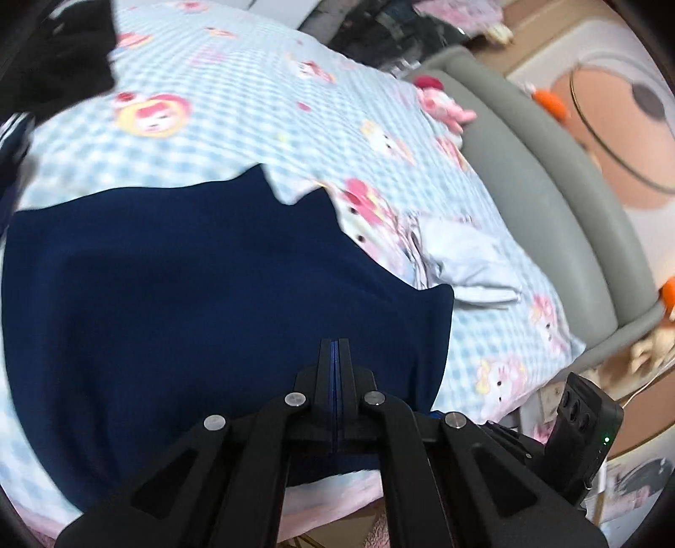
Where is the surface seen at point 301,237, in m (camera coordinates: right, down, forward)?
(-0.029, -0.041, 0.243)

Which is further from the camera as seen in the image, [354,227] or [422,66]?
[422,66]

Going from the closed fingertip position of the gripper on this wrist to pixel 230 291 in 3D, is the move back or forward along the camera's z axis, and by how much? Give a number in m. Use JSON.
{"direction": "forward", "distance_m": 0.045}

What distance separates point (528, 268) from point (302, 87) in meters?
0.730

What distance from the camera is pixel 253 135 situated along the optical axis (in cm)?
31.0

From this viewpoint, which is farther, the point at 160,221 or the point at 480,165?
the point at 480,165

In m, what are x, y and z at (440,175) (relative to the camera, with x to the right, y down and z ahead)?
(0.275, -0.266, 0.577)

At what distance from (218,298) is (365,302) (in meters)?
0.133

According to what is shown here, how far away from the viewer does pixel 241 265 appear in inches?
7.50

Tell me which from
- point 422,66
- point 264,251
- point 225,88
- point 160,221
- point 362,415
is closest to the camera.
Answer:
point 362,415

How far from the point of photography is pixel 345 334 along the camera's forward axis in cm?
21.3

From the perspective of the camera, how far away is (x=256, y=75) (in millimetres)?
401

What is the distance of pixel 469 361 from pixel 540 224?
0.603 metres

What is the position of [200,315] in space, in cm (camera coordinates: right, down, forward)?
(-8.7, 2.3, 15.6)

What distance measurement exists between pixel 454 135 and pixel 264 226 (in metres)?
0.864

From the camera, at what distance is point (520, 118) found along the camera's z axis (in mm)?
663

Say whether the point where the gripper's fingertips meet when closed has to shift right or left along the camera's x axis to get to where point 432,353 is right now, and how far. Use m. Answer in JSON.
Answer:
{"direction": "right", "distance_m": 0.109}

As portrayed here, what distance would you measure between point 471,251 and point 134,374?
449mm

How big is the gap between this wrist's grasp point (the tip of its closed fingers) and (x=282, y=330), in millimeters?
64

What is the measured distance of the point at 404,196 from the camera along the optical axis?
0.477m

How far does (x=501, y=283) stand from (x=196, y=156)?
472 millimetres

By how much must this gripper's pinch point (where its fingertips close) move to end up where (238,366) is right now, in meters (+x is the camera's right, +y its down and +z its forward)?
(-0.061, 0.021, 0.024)

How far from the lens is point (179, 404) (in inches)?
4.89

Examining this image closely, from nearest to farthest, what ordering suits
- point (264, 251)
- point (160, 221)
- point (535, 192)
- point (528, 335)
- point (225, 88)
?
point (160, 221), point (264, 251), point (225, 88), point (528, 335), point (535, 192)

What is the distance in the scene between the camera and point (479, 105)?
78.5 centimetres

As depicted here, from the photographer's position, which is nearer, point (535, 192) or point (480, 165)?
point (535, 192)

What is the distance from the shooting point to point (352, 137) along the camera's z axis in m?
0.487
